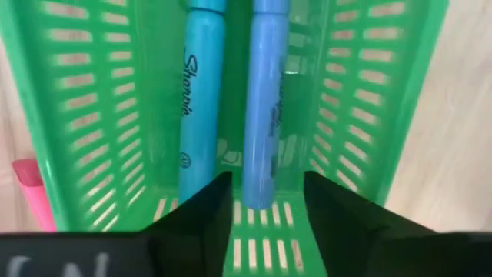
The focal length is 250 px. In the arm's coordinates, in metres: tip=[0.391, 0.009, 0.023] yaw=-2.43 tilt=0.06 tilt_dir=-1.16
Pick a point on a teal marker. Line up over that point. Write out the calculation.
Teal marker: at (201, 100)
Spot straight below the gripper: (269, 176)
Offset right in the image ≈ -0.029 m
Offset up in the image ≈ 0.035 m
Image right, in the arm's axes = (cos(yaw), sin(yaw)) = (cos(-2.43), sin(-2.43)) = (-0.757, -0.653)
Image up, in the arm's axes = (-sin(yaw), cos(yaw)) = (0.653, -0.757)
Move = offset right * image right + offset up * image up = -0.029 * (-0.757, -0.653) + 0.035 * (0.653, -0.757) = (0.045, -0.008) m
Target = tip + move = (0.391, 0.009) + (0.045, -0.008) = (0.436, 0.001) m
Length of the move = sqrt(0.045^2 + (-0.008)^2) = 0.046 m
Lined up already (within 0.02 m)? 0.046 >= 0.02, so no
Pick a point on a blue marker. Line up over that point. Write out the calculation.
Blue marker: at (264, 100)
Spot straight below the gripper: (269, 176)
Offset right in the image ≈ -0.003 m
Offset up in the image ≈ 0.035 m
Image right, in the arm's axes = (cos(yaw), sin(yaw)) = (cos(-2.43), sin(-2.43)) = (-0.757, -0.653)
Image up, in the arm's axes = (-sin(yaw), cos(yaw)) = (0.653, -0.757)
Move = offset right * image right + offset up * image up = -0.003 * (-0.757, -0.653) + 0.035 * (0.653, -0.757) = (0.025, -0.025) m
Target = tip + move = (0.391, 0.009) + (0.025, -0.025) = (0.416, -0.016) m
Length of the move = sqrt(0.025^2 + (-0.025)^2) = 0.035 m
Lined up already (within 0.02 m)? 0.035 >= 0.02, so no
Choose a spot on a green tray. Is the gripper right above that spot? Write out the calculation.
Green tray: at (91, 115)
Spot straight below the gripper: (269, 176)
Offset right in the image ≈ -0.067 m
Offset up in the image ≈ 0.033 m
Image right, in the arm's axes = (cos(yaw), sin(yaw)) = (cos(-2.43), sin(-2.43)) = (-0.757, -0.653)
Image up, in the arm's axes = (-sin(yaw), cos(yaw)) = (0.653, -0.757)
Move = offset right * image right + offset up * image up = -0.067 * (-0.757, -0.653) + 0.033 * (0.653, -0.757) = (0.072, 0.019) m
Target = tip + move = (0.391, 0.009) + (0.072, 0.019) = (0.463, 0.028) m
Length of the move = sqrt(0.072^2 + 0.019^2) = 0.074 m
Lined up (within 0.02 m)? 0.074 >= 0.02, so no
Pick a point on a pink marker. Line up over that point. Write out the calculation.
Pink marker: at (31, 191)
Spot straight below the gripper: (269, 176)
Offset right in the image ≈ -0.131 m
Offset up in the image ≈ -0.017 m
Image right, in the arm's axes = (cos(yaw), sin(yaw)) = (cos(-2.43), sin(-2.43)) = (-0.757, -0.653)
Image up, in the arm's axes = (-sin(yaw), cos(yaw)) = (0.653, -0.757)
Move = offset right * image right + offset up * image up = -0.131 * (-0.757, -0.653) + (-0.017) * (0.653, -0.757) = (0.088, 0.098) m
Target = tip + move = (0.391, 0.009) + (0.088, 0.098) = (0.479, 0.107) m
Length of the move = sqrt(0.088^2 + 0.098^2) = 0.132 m
Lined up already (within 0.02 m)? 0.132 >= 0.02, so no
